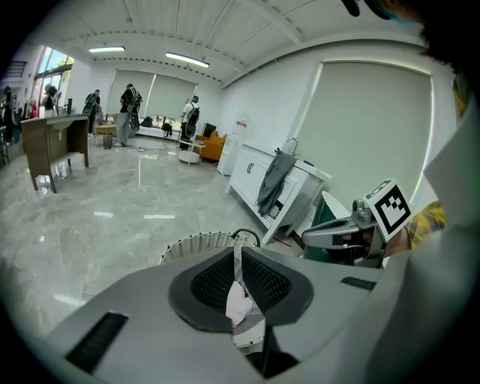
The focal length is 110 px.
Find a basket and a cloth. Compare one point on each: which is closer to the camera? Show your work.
Basket: pixel (211, 241), depth ≈ 45.7 cm
Cloth: pixel (282, 163), depth ≈ 86.7 cm
Depths: 45.7 < 86.7
Answer: basket
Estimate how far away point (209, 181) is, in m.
1.863
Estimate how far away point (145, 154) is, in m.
2.002
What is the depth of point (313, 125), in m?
1.203
